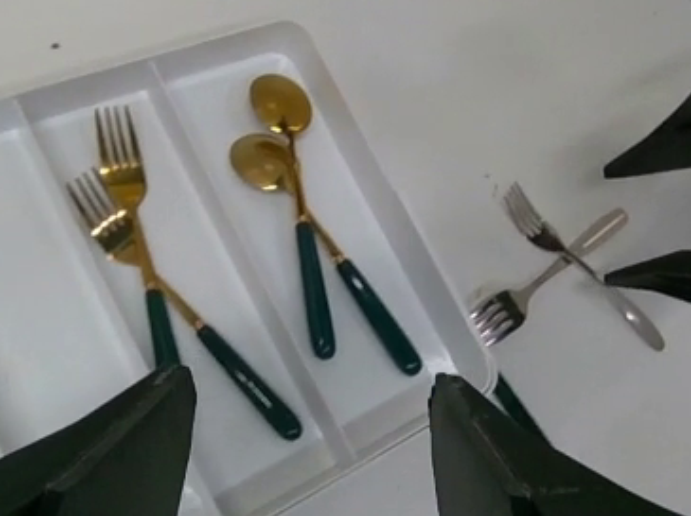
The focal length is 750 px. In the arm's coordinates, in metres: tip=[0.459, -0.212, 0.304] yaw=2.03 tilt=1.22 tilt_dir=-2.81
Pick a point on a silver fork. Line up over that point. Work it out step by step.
Silver fork: at (523, 216)
Going straight down, the gripper lands at: (158, 487)
Gap right in the picture ~ 0.239 m
Gap up in the picture ~ 0.196 m
Picture right, in the arm's axes = (cos(yaw), sin(yaw)) = (cos(2.03), sin(2.03)) = (-0.443, 0.896)
Picture up, in the arm's axes = (-sin(yaw), cos(yaw)) = (-0.896, -0.443)
Move = gap right * picture right + gap up * picture up = 0.239 * (-0.443, 0.896) + 0.196 * (-0.896, -0.443) = (-0.281, 0.127) m
New position = tip + move = (0.459, -0.212) + (-0.281, 0.127) = (0.178, -0.085) m
Distance to move = sqrt((-0.281)**2 + 0.127**2) = 0.308 m
Already lined up (within 0.02 m)? 0.308 >= 0.02, so no
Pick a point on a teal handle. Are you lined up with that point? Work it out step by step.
Teal handle: at (385, 326)
Going straight down, the gripper lands at: (158, 487)
Gap right in the picture ~ 0.126 m
Gap up in the picture ~ 0.099 m
Picture right, in the arm's axes = (cos(yaw), sin(yaw)) = (cos(2.03), sin(2.03)) = (-0.443, 0.896)
Picture up, in the arm's axes = (-sin(yaw), cos(yaw)) = (-0.896, -0.443)
Move = gap right * picture right + gap up * picture up = 0.126 * (-0.443, 0.896) + 0.099 * (-0.896, -0.443) = (-0.145, 0.069) m
New position = tip + move = (0.459, -0.212) + (-0.145, 0.069) = (0.314, -0.143) m
Distance to move = sqrt((-0.145)**2 + 0.069**2) = 0.161 m
Lined up (within 0.02 m)? 0.161 >= 0.02, so no
